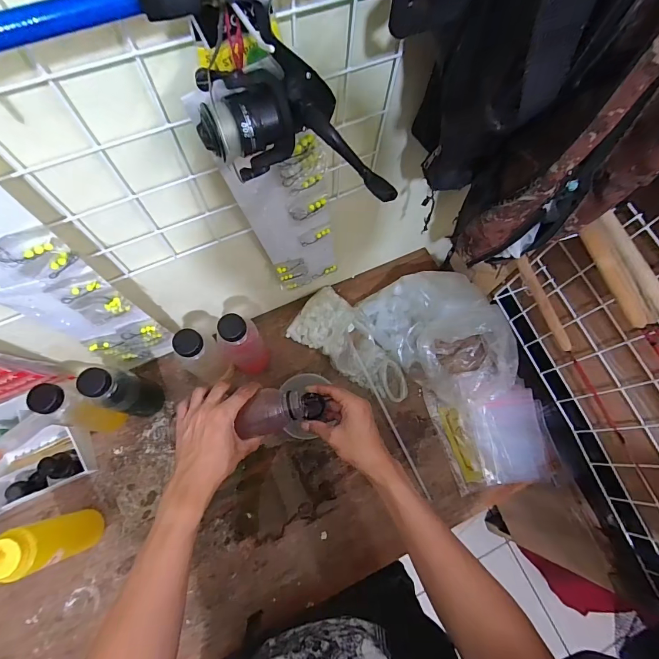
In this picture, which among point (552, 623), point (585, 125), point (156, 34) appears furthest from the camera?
point (552, 623)

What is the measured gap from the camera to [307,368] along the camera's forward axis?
28.37 inches

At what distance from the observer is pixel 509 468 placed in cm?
66.2

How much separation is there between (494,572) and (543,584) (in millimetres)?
152

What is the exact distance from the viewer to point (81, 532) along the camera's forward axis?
60.4 centimetres

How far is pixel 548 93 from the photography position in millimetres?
204

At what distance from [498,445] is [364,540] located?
0.954 feet

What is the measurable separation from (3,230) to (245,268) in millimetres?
314

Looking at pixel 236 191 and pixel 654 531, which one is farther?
pixel 654 531

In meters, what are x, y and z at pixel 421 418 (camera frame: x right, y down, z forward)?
(0.172, 0.167, 0.693)

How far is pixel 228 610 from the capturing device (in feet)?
1.914

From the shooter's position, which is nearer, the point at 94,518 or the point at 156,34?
the point at 156,34

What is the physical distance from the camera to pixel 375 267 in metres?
0.789

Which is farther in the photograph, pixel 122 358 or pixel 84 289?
pixel 122 358

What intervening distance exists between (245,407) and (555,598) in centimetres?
135.5

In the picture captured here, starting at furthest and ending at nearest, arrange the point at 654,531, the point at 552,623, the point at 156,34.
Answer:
the point at 552,623 → the point at 654,531 → the point at 156,34

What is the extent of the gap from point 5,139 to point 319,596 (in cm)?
69.4

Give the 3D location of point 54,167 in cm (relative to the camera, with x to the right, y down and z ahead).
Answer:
(-22.4, -13.2, 30.1)

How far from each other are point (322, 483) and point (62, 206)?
0.555 meters

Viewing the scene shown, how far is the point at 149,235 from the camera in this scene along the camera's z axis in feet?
1.367

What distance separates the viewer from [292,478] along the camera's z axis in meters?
0.660

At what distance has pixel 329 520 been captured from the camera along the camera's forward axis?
64.2 cm

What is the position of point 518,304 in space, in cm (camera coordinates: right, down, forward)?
(36.4, -4.8, 71.5)
